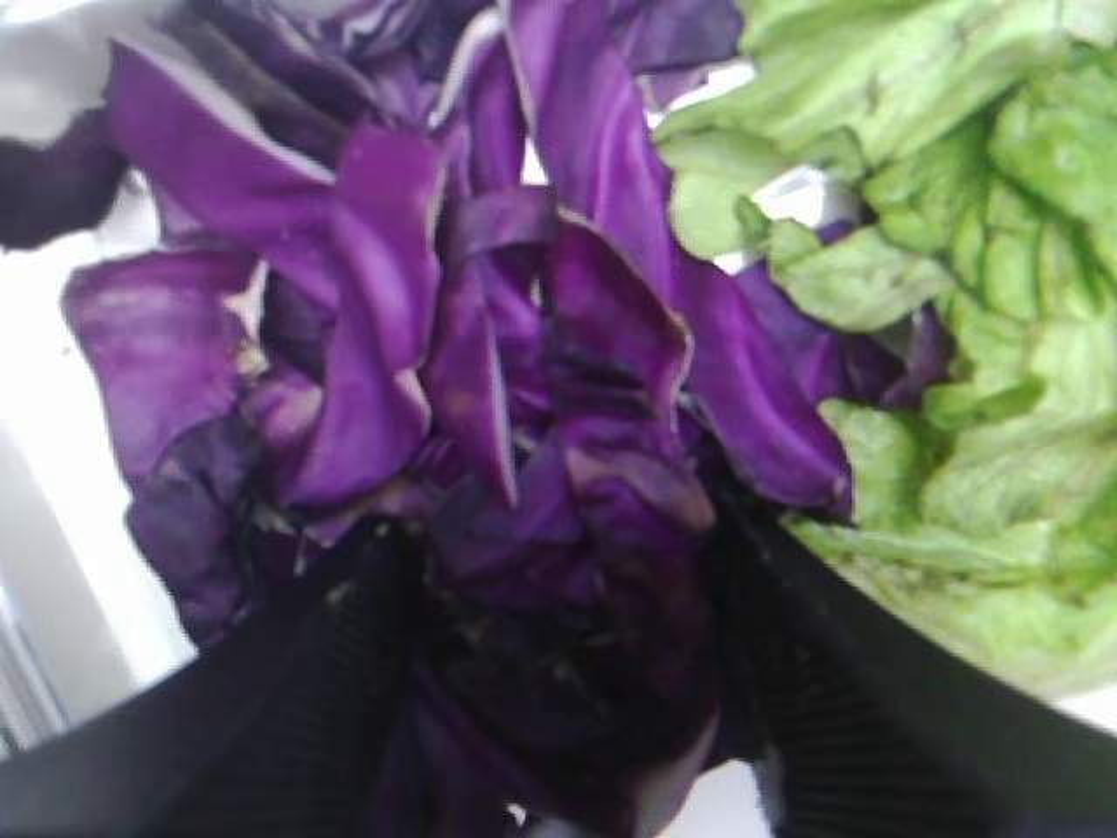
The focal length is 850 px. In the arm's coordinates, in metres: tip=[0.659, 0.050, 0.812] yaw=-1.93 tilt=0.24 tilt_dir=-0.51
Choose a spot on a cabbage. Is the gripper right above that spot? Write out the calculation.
Cabbage: pixel (505, 435)
Going straight down, the gripper lands at: (568, 576)
Gap right in the picture ≈ -0.008 m
Gap up in the picture ≈ 0.022 m
Picture right, in the arm's axes = (cos(yaw), sin(yaw)) = (cos(-1.93), sin(-1.93)) = (-0.352, -0.936)
Picture up, in the arm's axes = (-sin(yaw), cos(yaw)) = (0.936, -0.352)
Move = gap right × picture right + gap up × picture up = -0.008 × (-0.352, -0.936) + 0.022 × (0.936, -0.352) = (0.023, 0.000) m
Goal = tip + move = (0.659, 0.050) + (0.023, 0.000) = (0.682, 0.050) m
Length of the move = √(0.023² + 0.000²) = 0.023 m
Lined up (within 0.02 m)? 0.023 ≥ 0.02, so no
